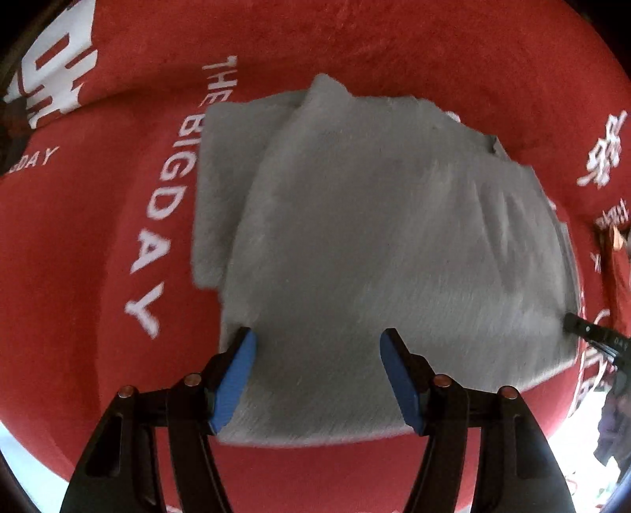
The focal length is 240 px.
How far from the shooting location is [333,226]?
0.439 ft

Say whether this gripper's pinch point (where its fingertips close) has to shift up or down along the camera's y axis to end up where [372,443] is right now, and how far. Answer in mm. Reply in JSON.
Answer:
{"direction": "down", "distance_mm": 72}

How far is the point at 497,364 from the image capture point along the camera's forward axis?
13.3cm

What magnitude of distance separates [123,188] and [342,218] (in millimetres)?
182

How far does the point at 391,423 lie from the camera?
0.108 meters

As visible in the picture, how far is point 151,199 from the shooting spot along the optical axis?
0.145 meters

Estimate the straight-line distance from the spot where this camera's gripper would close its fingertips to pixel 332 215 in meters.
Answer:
0.065

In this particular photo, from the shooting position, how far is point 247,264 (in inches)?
4.66

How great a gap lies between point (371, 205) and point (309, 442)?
0.456ft

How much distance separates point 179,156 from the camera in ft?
0.513

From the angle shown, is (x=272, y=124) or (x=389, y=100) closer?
(x=272, y=124)

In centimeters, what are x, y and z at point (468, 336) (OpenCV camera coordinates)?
(10.0, 4.5, 13.2)

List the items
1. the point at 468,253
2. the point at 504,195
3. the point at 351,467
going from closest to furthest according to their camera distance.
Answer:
1. the point at 351,467
2. the point at 468,253
3. the point at 504,195

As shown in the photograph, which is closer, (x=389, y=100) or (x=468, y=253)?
(x=468, y=253)

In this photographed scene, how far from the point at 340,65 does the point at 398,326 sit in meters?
0.220

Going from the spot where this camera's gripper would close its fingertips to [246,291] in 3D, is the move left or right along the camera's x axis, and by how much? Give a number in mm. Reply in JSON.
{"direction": "left", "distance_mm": 34}

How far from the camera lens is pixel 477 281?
0.448 feet

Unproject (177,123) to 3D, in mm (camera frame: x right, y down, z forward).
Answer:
(-129, -134, 168)

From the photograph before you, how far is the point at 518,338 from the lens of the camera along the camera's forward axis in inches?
5.48

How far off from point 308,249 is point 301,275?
1.5 centimetres

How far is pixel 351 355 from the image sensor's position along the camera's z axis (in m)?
0.117

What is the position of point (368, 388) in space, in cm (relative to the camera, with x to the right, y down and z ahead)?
(2.7, 6.3, 11.3)

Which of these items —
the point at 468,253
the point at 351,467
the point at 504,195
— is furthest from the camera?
the point at 504,195

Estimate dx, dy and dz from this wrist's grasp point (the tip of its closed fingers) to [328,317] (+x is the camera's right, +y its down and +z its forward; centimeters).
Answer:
(0.6, -1.0, -1.0)

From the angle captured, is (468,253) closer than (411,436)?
No

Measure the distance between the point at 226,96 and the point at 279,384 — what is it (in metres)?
0.246

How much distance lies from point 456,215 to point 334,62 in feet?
0.554
